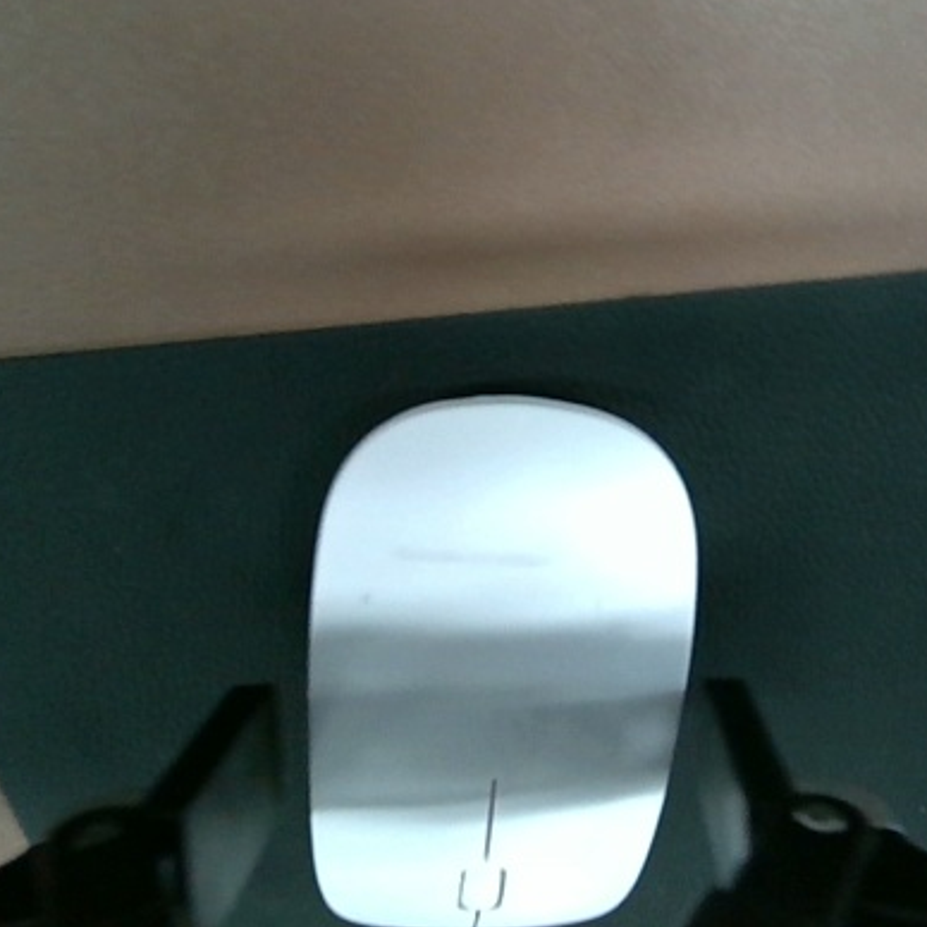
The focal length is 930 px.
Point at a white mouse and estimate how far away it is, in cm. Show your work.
Pixel: (502, 643)
Endpoints: (309, 662), (689, 662)
Size in the image = 689 − 309 = 380 px
Real size ≈ 6.0 cm
Depth = focal length × real size / size in the image = 930 × 6.0 / 380 = 14.7 cm
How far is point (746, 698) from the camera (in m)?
0.144
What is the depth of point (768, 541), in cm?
16.2
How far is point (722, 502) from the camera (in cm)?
15.9
